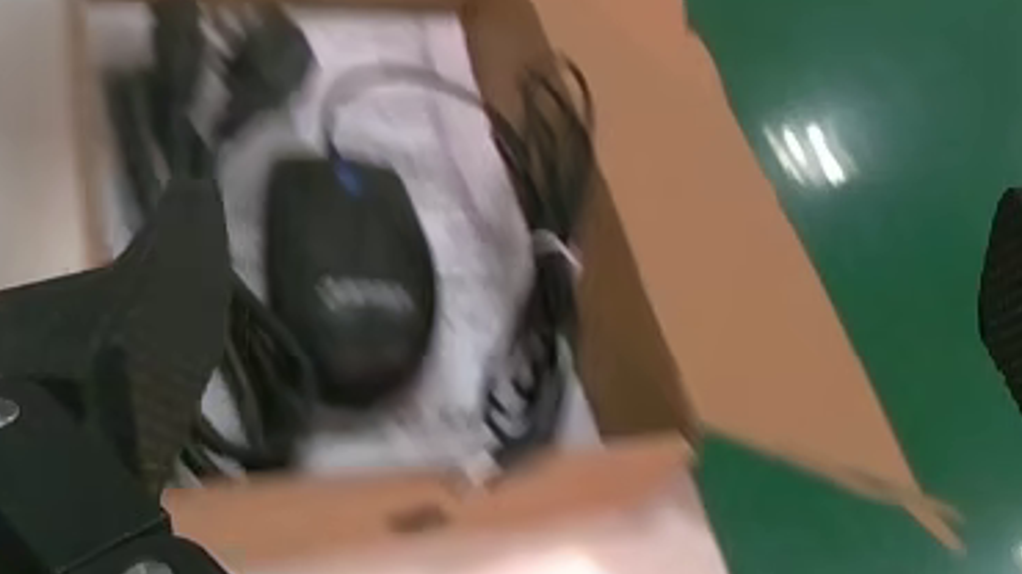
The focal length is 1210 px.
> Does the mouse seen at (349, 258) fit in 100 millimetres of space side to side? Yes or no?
yes
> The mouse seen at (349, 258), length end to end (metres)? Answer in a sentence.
Measured end to end, the mouse seen at (349, 258) is approximately 0.084 metres.
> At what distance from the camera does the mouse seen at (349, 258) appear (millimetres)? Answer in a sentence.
Measured from the camera, the mouse seen at (349, 258) is 391 millimetres away.
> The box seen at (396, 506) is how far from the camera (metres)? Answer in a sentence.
The depth of the box seen at (396, 506) is 0.340 metres.
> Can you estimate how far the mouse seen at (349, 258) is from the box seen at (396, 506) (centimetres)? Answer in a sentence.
The vector from the box seen at (396, 506) to the mouse seen at (349, 258) has a length of 8.6 centimetres.
